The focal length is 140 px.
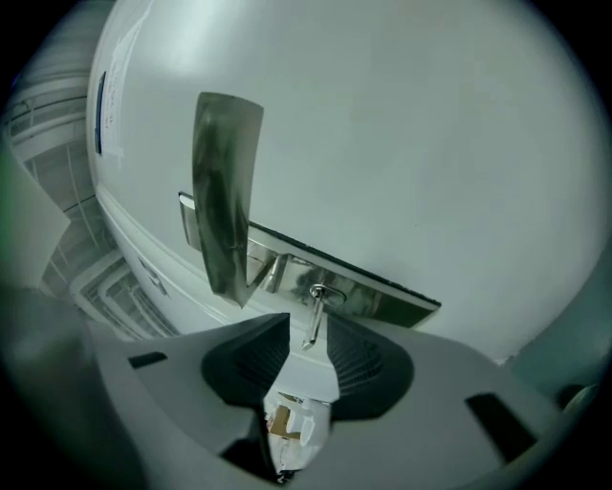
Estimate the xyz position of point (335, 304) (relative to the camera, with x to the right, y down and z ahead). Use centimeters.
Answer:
(3.2, 6.6, 14.8)

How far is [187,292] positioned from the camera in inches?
9.76

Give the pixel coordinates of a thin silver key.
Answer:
(314, 320)

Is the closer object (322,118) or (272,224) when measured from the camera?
(322,118)

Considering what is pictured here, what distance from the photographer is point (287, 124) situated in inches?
3.07

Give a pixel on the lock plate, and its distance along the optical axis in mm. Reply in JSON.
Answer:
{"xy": [382, 300], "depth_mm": 136}

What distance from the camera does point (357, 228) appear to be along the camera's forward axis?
103 mm

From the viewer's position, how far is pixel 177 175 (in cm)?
12.0

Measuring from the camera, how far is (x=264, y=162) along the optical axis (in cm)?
9.4

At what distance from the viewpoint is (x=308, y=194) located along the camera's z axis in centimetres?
10.0

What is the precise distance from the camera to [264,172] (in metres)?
0.099

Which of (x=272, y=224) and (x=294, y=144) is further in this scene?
(x=272, y=224)

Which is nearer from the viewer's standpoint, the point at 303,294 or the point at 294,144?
the point at 294,144

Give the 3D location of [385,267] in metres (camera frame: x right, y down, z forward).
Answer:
(0.067, 0.020, 0.113)

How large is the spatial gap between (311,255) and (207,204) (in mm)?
87

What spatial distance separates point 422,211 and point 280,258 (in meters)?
0.124

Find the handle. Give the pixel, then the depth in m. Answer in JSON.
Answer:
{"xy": [225, 191], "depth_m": 0.067}

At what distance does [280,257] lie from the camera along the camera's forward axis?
5.45 inches

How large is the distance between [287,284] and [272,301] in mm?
46

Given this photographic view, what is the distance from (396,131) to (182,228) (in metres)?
0.243
